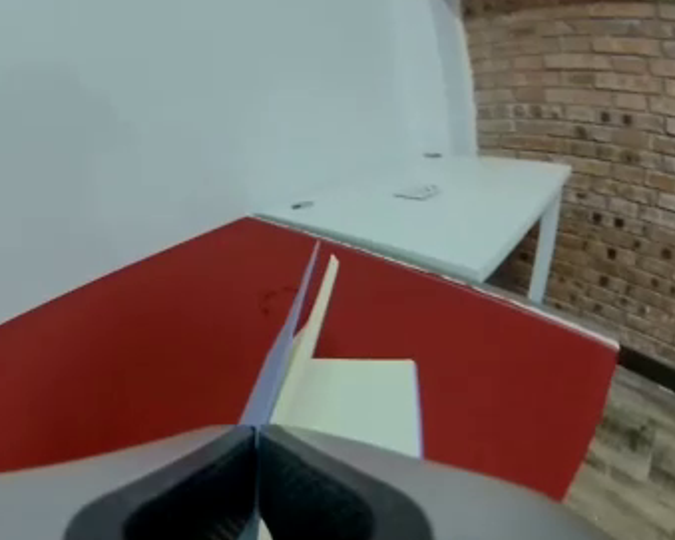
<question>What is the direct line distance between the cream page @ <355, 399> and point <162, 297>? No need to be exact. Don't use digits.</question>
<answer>Three hundred eighty-seven millimetres.</answer>
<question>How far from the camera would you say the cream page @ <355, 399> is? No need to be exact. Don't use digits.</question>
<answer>Two hundred fifty-five millimetres.</answer>
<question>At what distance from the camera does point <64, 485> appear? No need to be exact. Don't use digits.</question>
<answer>Forty-one millimetres.</answer>
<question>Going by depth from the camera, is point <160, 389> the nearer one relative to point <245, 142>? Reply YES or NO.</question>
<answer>YES.</answer>
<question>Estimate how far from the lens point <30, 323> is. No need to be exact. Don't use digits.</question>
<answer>Four hundred ten millimetres.</answer>
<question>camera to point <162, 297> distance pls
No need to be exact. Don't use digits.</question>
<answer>Four hundred sixty-two millimetres.</answer>
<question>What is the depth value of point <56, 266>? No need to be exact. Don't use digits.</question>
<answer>Four hundred ninety-three millimetres.</answer>
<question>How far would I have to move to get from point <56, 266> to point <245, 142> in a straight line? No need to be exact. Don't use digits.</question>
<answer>Five hundred eighty-two millimetres.</answer>
